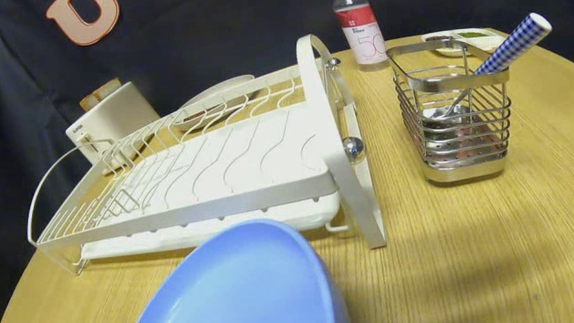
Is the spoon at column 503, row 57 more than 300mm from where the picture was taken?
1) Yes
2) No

2)

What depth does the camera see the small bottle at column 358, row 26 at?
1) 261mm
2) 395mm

2)

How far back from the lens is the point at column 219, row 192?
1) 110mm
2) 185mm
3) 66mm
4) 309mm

4)

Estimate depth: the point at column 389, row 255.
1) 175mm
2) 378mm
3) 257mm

1)

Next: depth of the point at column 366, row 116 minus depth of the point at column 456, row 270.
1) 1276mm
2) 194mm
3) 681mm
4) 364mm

2)

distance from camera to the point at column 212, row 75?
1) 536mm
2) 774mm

2)

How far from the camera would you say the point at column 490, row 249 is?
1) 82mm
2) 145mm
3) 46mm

2)

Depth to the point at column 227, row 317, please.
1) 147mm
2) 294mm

1)

